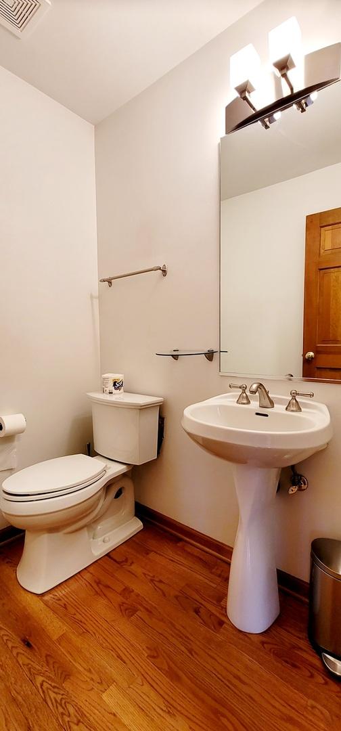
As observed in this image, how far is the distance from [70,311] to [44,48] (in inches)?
47.1

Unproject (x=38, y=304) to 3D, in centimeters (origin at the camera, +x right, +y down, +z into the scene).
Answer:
(-71, -32, 169)

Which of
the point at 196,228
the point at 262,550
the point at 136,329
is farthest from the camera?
the point at 136,329

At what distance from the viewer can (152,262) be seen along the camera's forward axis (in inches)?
65.9

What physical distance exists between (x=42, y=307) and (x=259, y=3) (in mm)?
1584

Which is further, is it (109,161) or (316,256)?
(109,161)

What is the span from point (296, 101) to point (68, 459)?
5.75 ft

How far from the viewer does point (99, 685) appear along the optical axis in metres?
0.94

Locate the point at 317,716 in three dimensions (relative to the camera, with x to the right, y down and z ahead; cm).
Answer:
(41, 97, 87)

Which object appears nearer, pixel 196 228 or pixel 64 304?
pixel 196 228

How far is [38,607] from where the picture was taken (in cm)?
122

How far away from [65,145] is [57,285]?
0.80m

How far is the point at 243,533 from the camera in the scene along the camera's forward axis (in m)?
1.13

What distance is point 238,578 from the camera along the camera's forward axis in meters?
1.13

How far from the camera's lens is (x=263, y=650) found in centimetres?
105

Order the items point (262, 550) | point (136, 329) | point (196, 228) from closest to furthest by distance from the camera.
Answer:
point (262, 550) → point (196, 228) → point (136, 329)

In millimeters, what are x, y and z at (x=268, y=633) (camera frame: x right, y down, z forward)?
(348, 950, 1117)

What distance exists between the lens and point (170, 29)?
135 cm

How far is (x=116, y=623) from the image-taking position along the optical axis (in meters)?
1.16

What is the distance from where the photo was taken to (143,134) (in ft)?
5.50

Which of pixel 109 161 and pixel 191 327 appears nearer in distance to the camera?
pixel 191 327

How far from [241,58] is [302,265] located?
0.78 m

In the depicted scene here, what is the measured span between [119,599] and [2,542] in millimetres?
708
